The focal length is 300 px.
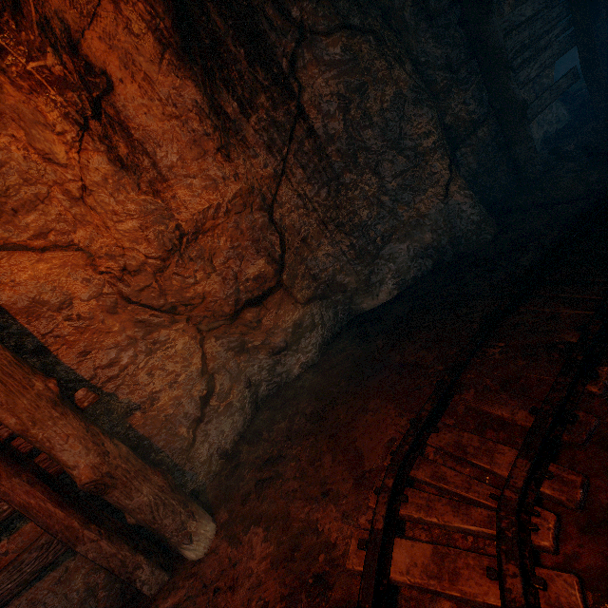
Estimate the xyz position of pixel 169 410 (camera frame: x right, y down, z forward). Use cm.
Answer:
(-151, 120, 342)

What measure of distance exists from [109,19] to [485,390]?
4147 mm

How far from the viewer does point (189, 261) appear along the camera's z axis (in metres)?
3.10

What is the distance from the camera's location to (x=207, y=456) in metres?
3.55

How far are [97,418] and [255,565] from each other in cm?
203

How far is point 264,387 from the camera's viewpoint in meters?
4.21

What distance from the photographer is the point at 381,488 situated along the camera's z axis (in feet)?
6.88

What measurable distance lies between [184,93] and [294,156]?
1.37 metres

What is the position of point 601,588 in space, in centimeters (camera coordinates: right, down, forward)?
(132, 126, 135)

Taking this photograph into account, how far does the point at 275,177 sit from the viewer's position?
3656 millimetres

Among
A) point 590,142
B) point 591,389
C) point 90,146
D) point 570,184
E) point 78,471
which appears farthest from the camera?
point 590,142

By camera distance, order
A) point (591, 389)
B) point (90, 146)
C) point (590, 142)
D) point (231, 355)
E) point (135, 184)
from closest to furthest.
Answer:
1. point (591, 389)
2. point (90, 146)
3. point (135, 184)
4. point (231, 355)
5. point (590, 142)

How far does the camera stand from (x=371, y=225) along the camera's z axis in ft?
14.4

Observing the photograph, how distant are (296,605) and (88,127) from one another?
3.83m

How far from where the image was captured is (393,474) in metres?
2.13

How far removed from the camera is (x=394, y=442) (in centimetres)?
253

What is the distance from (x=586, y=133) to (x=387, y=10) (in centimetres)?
409

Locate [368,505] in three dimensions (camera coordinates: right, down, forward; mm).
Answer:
(488, 1536, 2312)

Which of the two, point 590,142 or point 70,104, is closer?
point 70,104

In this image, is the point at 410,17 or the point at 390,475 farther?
the point at 410,17

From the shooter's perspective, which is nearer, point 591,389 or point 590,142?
point 591,389

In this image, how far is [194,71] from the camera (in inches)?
112

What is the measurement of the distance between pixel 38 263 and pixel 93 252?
420mm
